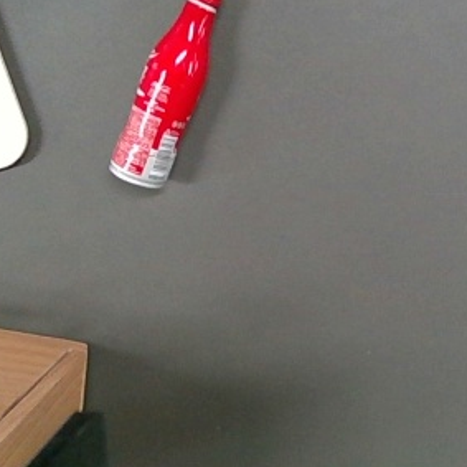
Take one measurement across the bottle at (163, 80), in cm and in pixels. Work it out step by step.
Actual span ≈ 5.1 cm
Endpoints: (142, 72), (199, 94)
Span in pixels = √((199 − 142)² + (94 − 72)²) = 61 px
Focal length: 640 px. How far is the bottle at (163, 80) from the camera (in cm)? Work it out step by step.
Distance from the camera = focal length × actual span / span in pixels = 640 × 5.1 / 61 = 53.5 cm
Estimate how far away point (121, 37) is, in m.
0.587
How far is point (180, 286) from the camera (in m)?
0.633
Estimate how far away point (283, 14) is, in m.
0.582
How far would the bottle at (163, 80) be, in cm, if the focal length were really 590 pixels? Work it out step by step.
Distance from the camera = focal length × actual span / span in pixels = 590 × 5.1 / 61 = 49.3 cm
